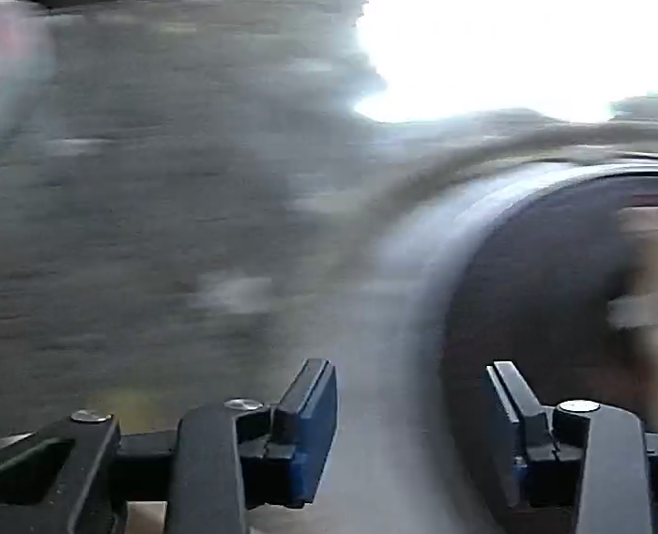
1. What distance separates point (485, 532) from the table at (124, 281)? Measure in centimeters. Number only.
15.4
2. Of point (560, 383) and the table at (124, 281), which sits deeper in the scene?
table at (124, 281)
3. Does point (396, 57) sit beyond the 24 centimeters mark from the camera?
yes
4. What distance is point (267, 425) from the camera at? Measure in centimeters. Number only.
11.4
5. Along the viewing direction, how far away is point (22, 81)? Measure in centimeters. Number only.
34.8
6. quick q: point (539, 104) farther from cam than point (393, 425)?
yes
